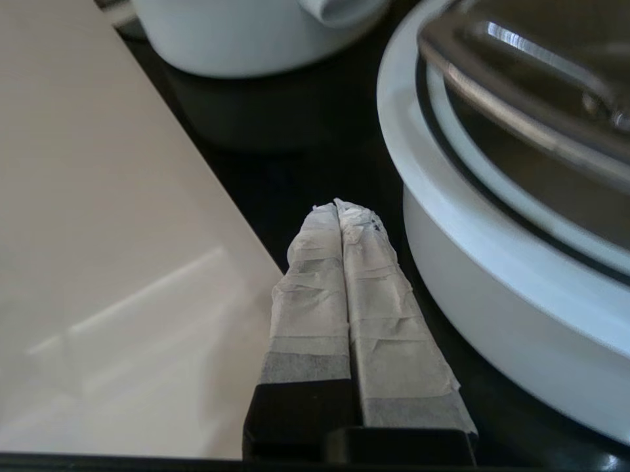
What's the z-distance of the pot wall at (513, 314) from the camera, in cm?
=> 20.1 centimetres
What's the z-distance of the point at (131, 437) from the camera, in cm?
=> 25.1 centimetres
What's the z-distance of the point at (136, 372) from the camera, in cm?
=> 27.8 centimetres
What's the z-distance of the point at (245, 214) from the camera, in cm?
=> 34.8 centimetres
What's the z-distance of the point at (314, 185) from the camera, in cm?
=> 36.1 centimetres
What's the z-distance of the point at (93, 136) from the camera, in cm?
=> 45.7 centimetres
